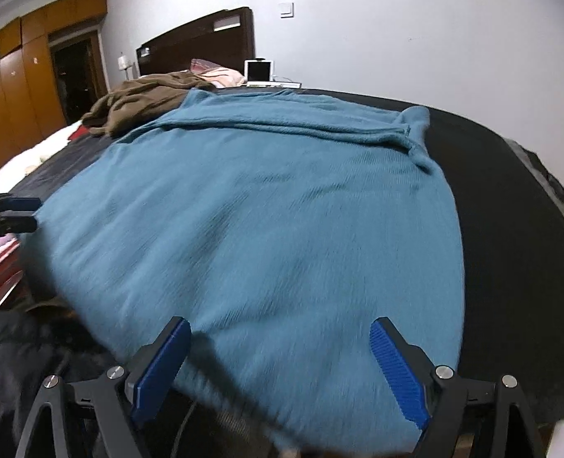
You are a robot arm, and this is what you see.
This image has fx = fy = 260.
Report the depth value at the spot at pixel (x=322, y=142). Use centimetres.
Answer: ~28.5 cm
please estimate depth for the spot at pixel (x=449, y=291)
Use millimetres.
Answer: ~119 mm
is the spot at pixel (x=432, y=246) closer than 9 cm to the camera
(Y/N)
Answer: N
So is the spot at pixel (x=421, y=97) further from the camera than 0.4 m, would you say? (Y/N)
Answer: Y
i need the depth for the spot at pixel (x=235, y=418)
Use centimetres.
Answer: ~8.6 cm
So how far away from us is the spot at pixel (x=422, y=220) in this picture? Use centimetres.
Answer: ~17.0 cm
